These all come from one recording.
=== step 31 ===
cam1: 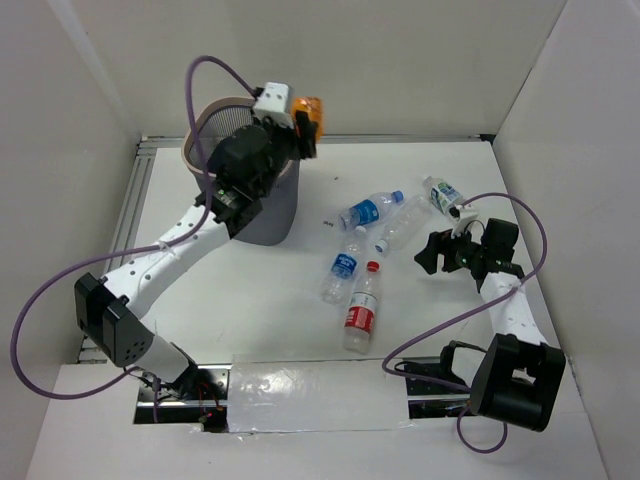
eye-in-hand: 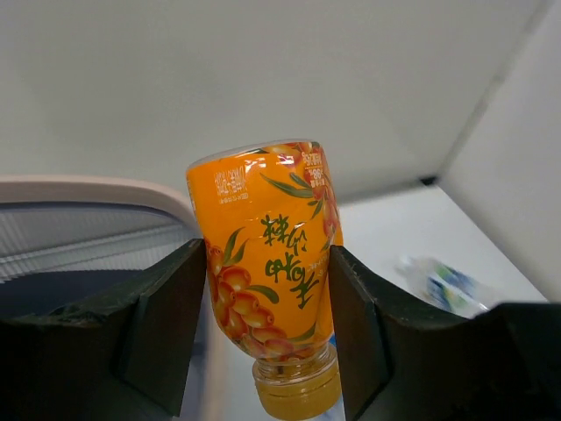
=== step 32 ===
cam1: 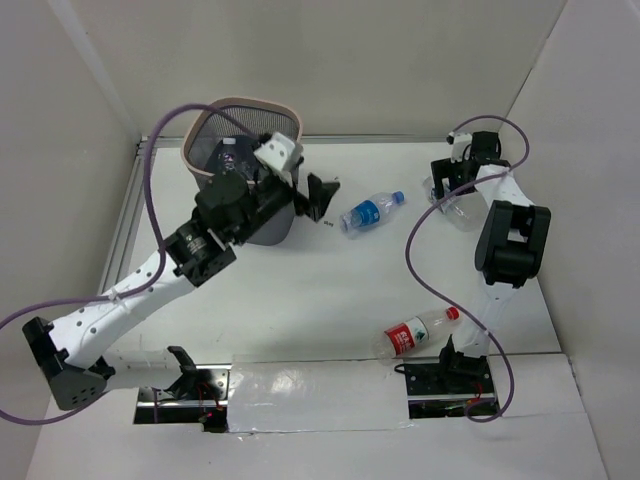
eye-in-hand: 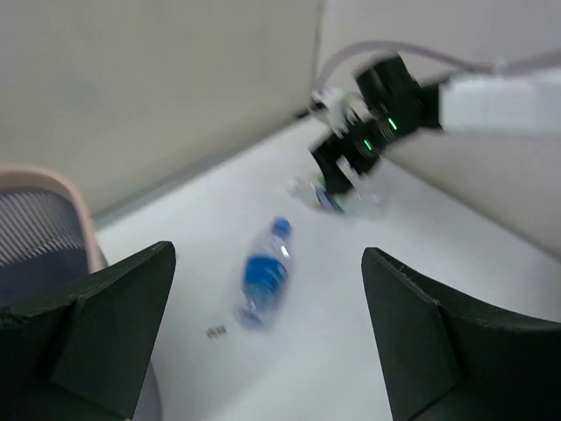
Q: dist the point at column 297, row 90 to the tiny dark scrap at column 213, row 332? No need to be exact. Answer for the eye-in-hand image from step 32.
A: 65 cm
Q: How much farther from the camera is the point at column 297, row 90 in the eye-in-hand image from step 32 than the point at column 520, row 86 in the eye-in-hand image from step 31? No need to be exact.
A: 25 cm
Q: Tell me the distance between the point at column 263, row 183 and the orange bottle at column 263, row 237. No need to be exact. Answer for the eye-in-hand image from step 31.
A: 2 cm
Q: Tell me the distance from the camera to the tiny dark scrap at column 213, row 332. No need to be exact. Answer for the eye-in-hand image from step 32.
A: 53 cm
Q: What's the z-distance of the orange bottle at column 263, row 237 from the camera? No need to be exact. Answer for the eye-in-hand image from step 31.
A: 13 cm
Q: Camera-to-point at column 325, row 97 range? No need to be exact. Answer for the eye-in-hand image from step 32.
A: 56 cm
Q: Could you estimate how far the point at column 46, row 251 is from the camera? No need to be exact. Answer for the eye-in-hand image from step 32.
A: 39 cm
